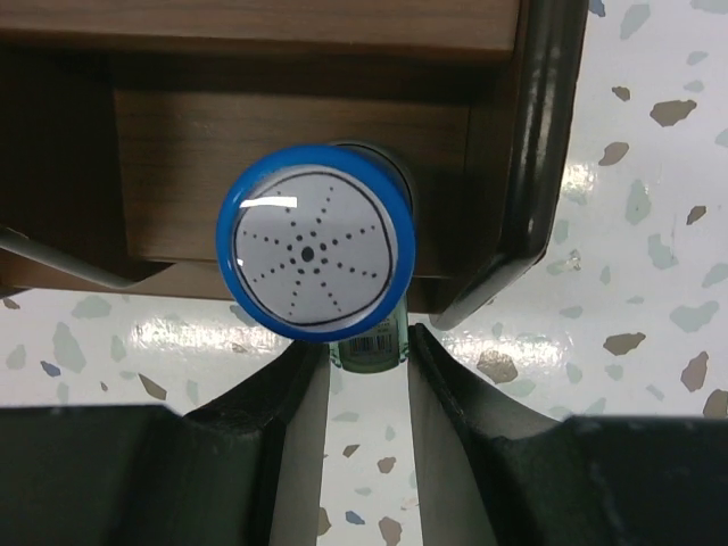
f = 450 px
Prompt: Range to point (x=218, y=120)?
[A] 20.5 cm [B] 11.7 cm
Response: B

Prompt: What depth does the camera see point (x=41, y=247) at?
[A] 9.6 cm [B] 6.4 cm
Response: A

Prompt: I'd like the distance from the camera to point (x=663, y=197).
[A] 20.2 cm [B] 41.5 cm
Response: A

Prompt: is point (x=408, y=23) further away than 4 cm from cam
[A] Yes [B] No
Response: A

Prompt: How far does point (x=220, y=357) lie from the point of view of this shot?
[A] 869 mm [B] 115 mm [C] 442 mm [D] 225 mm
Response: D

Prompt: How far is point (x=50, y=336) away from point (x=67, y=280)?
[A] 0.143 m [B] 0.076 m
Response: B

